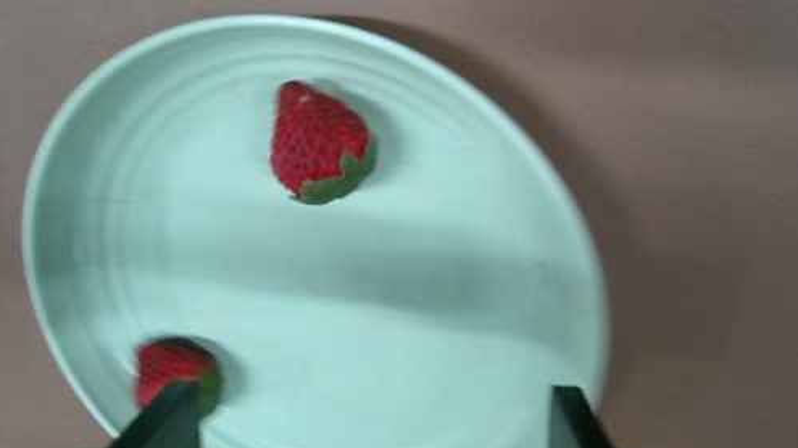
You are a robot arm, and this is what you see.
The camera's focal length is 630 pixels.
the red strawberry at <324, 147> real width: 3.1 cm
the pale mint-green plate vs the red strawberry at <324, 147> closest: The red strawberry
